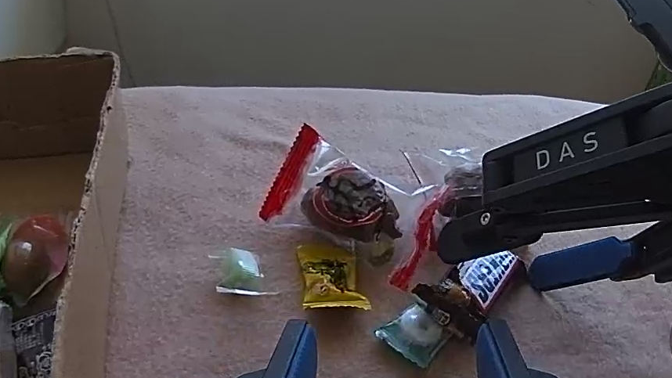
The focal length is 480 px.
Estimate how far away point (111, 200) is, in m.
0.19
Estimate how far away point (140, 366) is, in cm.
16.2
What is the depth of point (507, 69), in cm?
86.6
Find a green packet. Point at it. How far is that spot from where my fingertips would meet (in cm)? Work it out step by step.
Where the fingertips would meet: at (396, 335), depth ≈ 13.1 cm
Green packet: at (413, 333), depth ≈ 20.1 cm
Forward = object depth - fingertip depth = 20.1 - 13.1 = 7.0 cm
Right of the fingertips ≈ 0.7 cm
Down from the fingertips ≈ 1.8 cm
Total distance = sqrt(forward^2 + right^2 + down^2) = sqrt(7.0^2 + 0.7^2 + 1.8^2) = 7.3 cm
